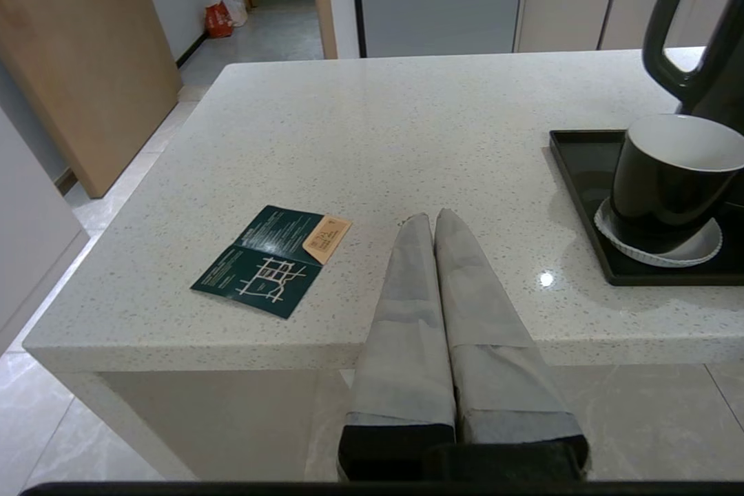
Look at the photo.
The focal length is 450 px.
i need the depth for the small black cup
I need it in inches. Use a full sentence. From the viewpoint of this photo, the small black cup is 14.3 inches away.
At what distance from the camera does the white saucer appear? I need it in inches. Use a full sentence. From the lens, the white saucer is about 15.2 inches away.
How long do you think the small black cup is? I need it in inches. Use a full sentence. The longest side of the small black cup is approximately 4.7 inches.
